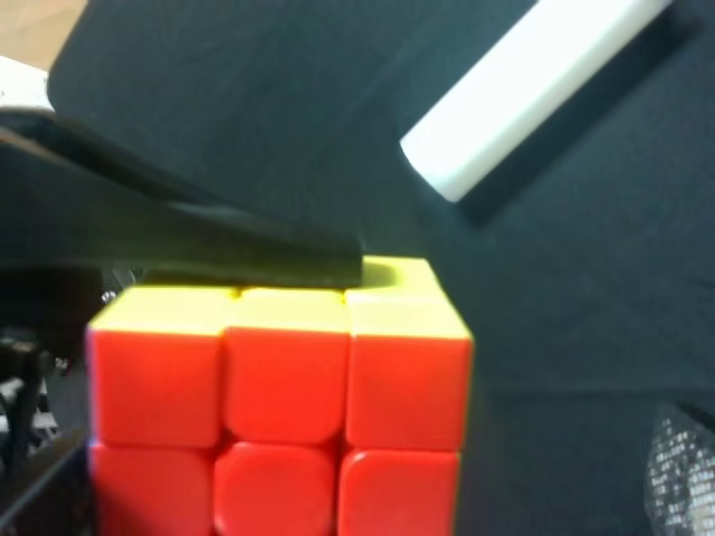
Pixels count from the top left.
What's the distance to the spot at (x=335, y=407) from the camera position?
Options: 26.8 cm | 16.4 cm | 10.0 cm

10.0 cm

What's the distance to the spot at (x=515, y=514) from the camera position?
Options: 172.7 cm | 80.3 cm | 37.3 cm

37.3 cm

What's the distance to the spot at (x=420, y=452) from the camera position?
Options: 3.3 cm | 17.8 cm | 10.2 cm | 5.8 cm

10.2 cm

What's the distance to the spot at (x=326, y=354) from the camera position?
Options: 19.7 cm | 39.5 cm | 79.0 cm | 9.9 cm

9.9 cm

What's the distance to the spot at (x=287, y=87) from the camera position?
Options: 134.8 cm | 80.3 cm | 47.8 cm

47.8 cm

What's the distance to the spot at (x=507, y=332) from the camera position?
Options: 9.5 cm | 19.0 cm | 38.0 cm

38.0 cm

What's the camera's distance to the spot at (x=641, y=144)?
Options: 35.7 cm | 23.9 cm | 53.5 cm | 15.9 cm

35.7 cm

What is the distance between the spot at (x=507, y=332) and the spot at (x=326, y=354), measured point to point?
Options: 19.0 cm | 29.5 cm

29.5 cm

